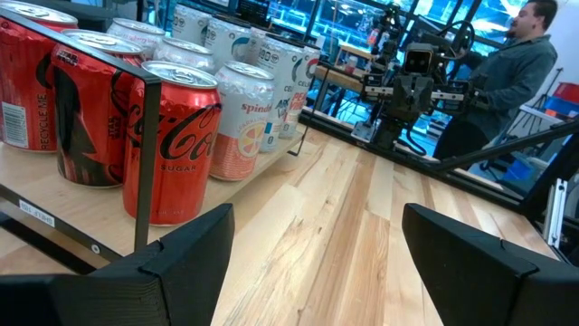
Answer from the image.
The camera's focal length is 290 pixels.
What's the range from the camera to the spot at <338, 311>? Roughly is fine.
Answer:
28 centimetres.
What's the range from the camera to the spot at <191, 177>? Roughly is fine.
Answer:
23 centimetres.
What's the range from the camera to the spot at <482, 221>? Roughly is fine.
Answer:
59 centimetres.
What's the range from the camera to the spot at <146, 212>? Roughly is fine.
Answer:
19 centimetres.
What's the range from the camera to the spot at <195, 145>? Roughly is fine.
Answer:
21 centimetres.
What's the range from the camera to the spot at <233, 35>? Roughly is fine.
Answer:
38 centimetres.
